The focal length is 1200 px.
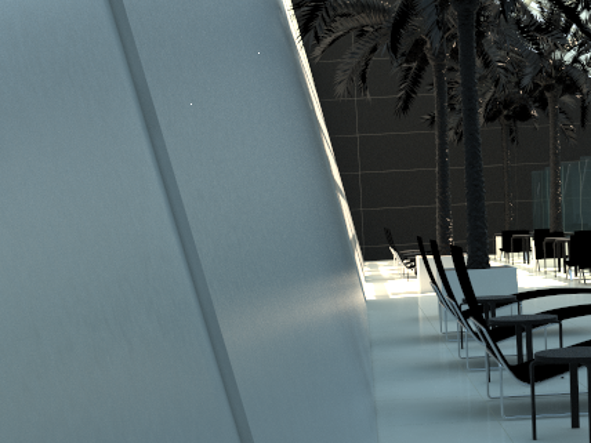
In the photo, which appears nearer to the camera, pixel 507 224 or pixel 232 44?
pixel 232 44

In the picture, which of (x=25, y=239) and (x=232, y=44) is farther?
(x=232, y=44)

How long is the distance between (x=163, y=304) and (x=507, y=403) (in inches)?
280

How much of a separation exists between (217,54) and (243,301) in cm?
130

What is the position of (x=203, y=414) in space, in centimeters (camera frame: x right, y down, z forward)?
(-13, 27, 167)

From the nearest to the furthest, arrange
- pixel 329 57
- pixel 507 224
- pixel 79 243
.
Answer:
pixel 79 243 → pixel 507 224 → pixel 329 57

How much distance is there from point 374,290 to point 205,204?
841 inches

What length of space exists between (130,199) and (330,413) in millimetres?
2388

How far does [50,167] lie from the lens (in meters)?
1.23

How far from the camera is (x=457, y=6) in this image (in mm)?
16198

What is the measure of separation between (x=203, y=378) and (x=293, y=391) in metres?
1.11

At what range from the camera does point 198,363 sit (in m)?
1.75

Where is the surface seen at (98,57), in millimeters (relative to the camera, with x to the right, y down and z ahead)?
(-265, -218, 1699)

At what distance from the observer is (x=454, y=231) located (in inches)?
1604

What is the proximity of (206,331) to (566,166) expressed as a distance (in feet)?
103

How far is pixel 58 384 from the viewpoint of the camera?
3.36 feet

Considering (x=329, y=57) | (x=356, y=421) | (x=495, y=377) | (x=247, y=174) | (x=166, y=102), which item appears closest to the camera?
(x=166, y=102)

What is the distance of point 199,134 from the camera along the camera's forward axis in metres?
2.46

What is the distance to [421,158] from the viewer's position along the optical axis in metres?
40.8

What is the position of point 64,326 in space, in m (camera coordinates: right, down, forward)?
(-0.21, 0.10, 1.10)

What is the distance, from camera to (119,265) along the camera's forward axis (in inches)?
55.8

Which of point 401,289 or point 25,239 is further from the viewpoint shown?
point 401,289

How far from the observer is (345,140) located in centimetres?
4094
